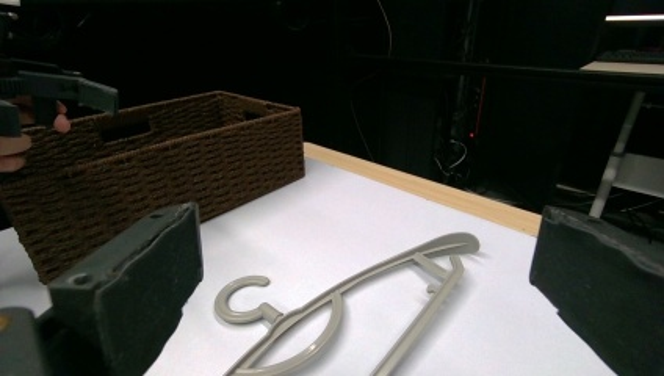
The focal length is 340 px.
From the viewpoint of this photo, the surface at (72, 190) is 0.353 m away.
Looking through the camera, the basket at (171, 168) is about 0.420 m away.
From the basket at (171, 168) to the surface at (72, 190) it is 0.102 m.
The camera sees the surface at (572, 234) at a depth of 0.079 m.
